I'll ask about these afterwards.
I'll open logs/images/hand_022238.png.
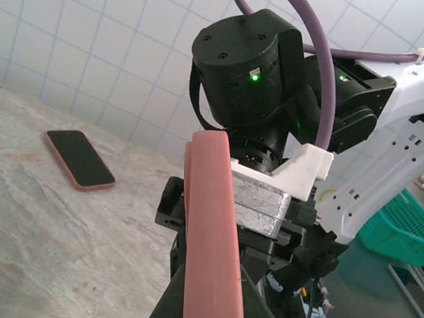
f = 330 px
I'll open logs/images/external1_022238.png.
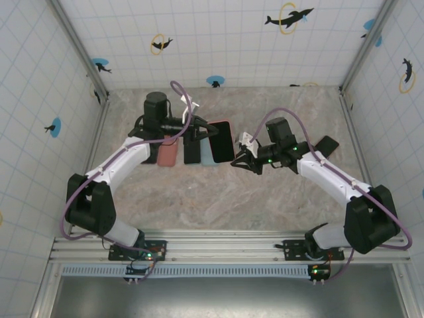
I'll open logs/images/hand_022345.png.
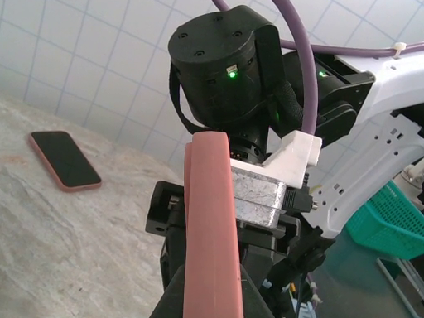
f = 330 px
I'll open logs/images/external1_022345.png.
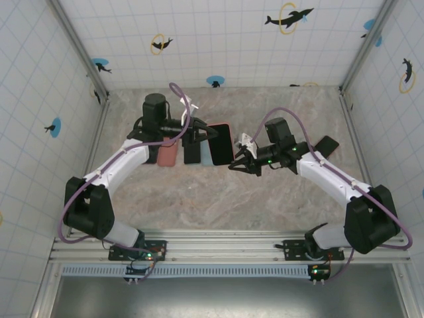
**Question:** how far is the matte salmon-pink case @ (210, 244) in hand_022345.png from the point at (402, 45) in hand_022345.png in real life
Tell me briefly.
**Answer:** Approximately 35.3 centimetres.

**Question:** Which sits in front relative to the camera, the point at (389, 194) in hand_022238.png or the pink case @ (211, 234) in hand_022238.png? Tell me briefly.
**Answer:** Going with the pink case @ (211, 234) in hand_022238.png.

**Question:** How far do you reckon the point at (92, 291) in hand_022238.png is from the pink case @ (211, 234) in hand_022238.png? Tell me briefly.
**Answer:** Approximately 37.2 centimetres.

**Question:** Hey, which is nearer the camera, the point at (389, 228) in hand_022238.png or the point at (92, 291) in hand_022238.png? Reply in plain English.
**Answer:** The point at (92, 291) in hand_022238.png, by the look of it.

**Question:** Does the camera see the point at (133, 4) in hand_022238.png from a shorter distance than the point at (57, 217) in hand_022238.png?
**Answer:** no

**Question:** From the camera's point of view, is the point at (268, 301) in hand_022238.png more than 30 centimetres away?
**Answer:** yes

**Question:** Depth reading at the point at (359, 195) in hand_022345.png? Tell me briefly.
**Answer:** 45.7 centimetres from the camera.

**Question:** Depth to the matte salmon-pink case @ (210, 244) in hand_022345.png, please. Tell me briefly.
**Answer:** Roughly 7.5 centimetres from the viewpoint.

